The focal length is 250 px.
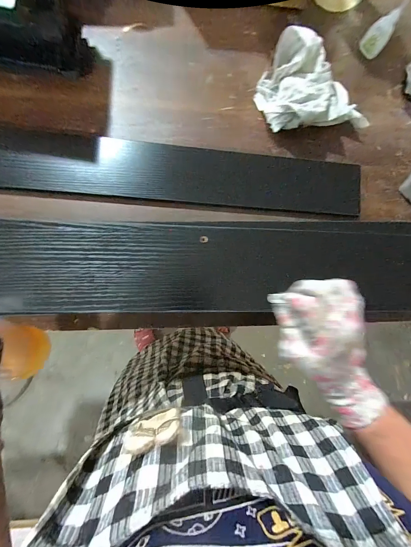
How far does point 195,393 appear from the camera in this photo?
35.2 cm

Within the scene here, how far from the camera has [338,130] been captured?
0.47 meters

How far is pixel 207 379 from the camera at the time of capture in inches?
14.74

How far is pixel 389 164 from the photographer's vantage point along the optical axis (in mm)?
490

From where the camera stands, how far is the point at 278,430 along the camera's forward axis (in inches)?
9.13

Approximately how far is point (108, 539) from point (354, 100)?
0.69 m

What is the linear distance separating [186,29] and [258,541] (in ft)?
2.21

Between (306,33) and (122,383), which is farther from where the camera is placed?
(122,383)

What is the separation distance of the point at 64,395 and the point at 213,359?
39.55 inches

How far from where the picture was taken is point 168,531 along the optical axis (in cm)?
15.9

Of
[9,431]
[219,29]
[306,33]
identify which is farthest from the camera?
[9,431]

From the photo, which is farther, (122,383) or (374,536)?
(122,383)

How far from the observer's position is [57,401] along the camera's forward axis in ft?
3.65

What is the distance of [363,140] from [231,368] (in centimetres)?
49.4

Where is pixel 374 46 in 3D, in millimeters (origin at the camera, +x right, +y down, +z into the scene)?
(312, -419, 461)

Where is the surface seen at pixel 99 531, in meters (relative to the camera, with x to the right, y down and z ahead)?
(-0.063, 0.154, 0.149)

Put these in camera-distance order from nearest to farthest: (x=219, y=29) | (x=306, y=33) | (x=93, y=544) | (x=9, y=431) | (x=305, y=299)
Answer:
(x=93, y=544)
(x=305, y=299)
(x=306, y=33)
(x=219, y=29)
(x=9, y=431)

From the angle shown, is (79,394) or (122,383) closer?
(122,383)

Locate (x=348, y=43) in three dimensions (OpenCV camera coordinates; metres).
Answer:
(0.281, -0.451, 0.490)

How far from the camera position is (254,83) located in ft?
1.48

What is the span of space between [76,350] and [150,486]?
1133mm

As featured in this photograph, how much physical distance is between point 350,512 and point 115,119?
0.55 m

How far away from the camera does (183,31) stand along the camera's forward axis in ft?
1.47
